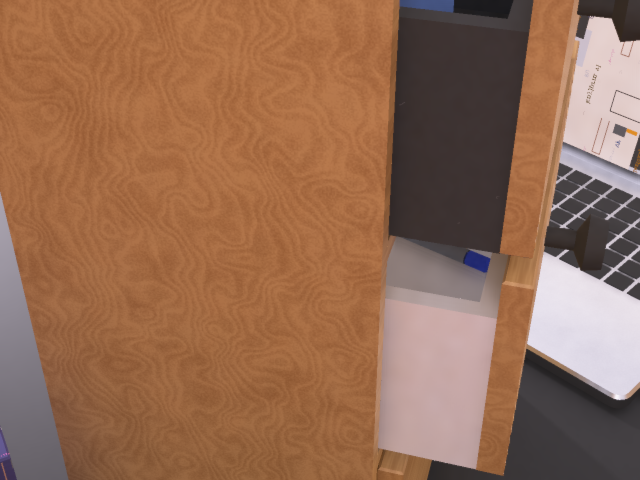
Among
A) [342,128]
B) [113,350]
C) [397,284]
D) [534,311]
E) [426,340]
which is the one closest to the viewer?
[342,128]

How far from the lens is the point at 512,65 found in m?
0.324

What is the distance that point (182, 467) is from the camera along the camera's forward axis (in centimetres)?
47.5

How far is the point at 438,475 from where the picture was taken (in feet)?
1.977

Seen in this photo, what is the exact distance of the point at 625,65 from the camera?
0.807 m

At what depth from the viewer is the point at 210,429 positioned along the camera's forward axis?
452mm

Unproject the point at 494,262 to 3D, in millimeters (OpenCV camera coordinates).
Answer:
(72, 9, 416)

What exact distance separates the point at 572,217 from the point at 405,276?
29.3cm

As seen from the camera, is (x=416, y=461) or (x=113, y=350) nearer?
(x=113, y=350)

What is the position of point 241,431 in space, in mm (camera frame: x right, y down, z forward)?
(-35, 85, 447)

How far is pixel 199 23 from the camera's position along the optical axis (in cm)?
32.9

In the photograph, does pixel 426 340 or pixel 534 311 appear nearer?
pixel 426 340

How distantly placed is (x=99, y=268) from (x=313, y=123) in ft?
0.407

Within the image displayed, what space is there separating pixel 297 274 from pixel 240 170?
48 mm

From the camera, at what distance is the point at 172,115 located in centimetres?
35.4

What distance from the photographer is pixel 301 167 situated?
352 mm

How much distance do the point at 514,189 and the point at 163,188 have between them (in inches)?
5.07

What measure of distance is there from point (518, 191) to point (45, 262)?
197 millimetres

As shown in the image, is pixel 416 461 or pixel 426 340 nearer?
pixel 426 340

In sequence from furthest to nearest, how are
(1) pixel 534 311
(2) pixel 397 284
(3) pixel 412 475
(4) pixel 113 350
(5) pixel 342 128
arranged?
(1) pixel 534 311, (2) pixel 397 284, (3) pixel 412 475, (4) pixel 113 350, (5) pixel 342 128

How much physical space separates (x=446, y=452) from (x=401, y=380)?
44mm

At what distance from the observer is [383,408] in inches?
17.16

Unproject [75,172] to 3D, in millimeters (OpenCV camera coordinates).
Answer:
(-93, -26, 383)
